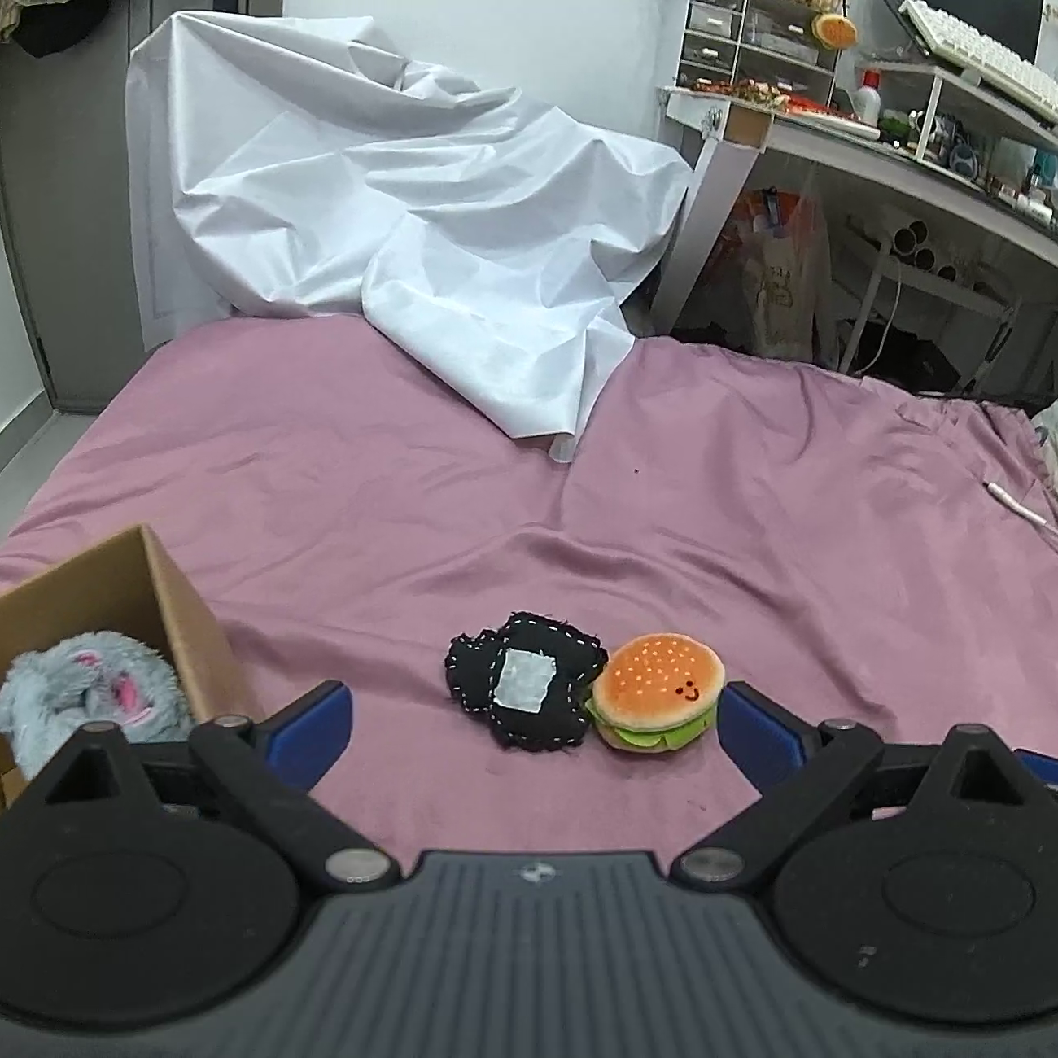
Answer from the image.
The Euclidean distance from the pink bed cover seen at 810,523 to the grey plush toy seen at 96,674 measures 15 in.
